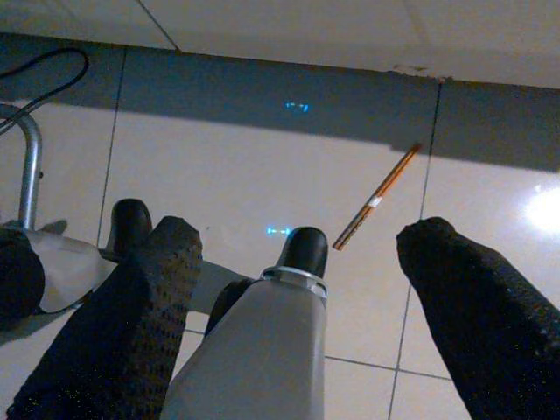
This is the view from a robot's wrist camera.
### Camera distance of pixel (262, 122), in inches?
About 24.6 inches.

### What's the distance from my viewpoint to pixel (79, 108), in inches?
Approximately 26.0 inches.

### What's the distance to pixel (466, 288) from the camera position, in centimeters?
That's 7.2 centimeters.

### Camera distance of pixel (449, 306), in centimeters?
I'd estimate 7.7 centimeters.

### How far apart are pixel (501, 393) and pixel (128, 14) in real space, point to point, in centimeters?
Looks like 56.3 centimeters.

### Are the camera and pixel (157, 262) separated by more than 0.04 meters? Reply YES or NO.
YES

